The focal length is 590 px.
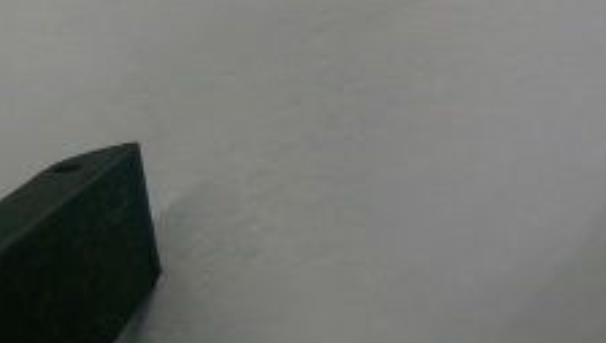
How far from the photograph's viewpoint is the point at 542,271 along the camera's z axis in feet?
0.31

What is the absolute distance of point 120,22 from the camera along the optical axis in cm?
12.5

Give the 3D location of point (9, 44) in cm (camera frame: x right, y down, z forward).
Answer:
(-5.7, -2.5, 12.5)

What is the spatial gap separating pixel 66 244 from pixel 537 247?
71 millimetres

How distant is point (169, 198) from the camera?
0.11 metres

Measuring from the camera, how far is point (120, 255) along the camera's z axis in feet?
0.27

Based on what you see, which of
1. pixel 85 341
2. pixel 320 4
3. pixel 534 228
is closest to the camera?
pixel 85 341

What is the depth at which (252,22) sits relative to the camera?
0.399ft

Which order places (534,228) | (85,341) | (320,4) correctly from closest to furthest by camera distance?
(85,341)
(534,228)
(320,4)

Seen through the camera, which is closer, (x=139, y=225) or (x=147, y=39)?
(x=139, y=225)

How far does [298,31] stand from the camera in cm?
12.0

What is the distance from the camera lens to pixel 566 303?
0.09 meters

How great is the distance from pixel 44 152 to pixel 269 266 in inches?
1.85

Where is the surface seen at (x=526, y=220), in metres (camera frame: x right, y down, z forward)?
(0.039, 0.009, 0.098)

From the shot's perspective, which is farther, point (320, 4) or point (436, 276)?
point (320, 4)

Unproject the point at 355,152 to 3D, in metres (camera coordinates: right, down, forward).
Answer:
(0.010, -0.003, 0.107)

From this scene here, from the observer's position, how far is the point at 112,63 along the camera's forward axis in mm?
121

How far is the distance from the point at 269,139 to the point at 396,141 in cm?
2.3

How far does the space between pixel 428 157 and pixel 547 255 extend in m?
0.03

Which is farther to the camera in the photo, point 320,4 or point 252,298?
point 320,4

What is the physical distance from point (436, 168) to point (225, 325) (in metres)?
0.04

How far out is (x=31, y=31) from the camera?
126mm
